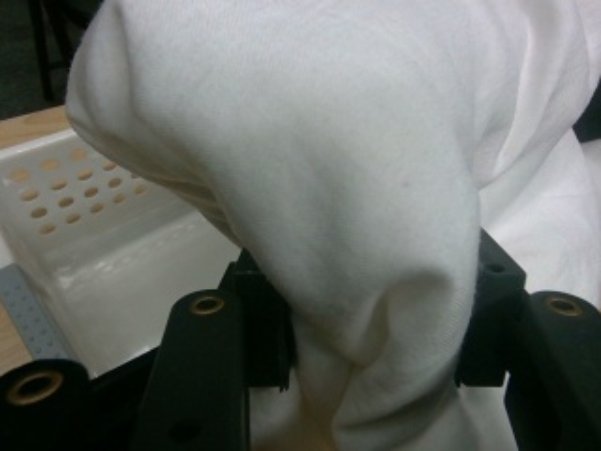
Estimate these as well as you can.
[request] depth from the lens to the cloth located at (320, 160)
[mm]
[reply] 62 millimeters
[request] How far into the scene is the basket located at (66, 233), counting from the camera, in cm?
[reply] 26.4 centimeters
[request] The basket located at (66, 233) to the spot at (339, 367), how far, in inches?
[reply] 9.5 inches
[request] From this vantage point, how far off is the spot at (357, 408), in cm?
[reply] 7.7 centimeters
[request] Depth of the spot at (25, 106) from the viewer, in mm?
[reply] 1156 millimeters
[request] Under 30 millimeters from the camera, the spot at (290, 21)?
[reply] no
